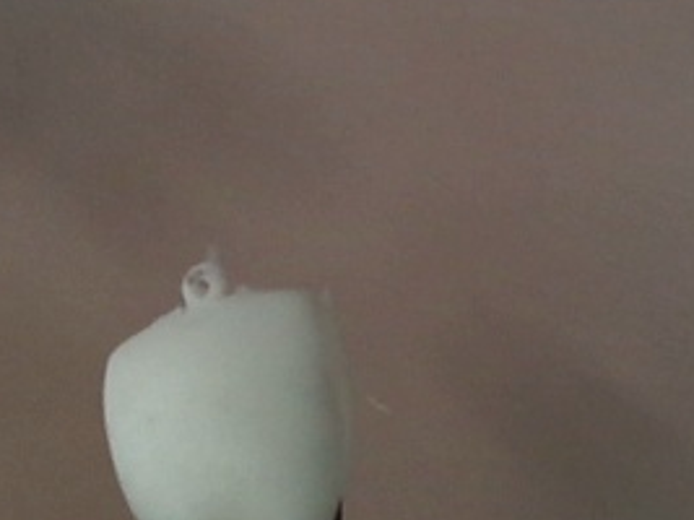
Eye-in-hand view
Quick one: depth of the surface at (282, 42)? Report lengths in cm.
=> approx. 28.3 cm
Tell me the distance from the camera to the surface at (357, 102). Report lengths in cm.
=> approx. 28.4 cm
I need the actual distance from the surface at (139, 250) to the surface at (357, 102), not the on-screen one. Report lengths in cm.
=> approx. 8.1 cm
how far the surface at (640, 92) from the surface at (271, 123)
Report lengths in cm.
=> approx. 10.3 cm
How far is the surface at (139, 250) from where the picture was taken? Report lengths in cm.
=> approx. 30.5 cm
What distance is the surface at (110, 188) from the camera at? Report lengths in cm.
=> approx. 30.2 cm
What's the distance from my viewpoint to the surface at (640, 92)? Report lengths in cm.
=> approx. 27.0 cm
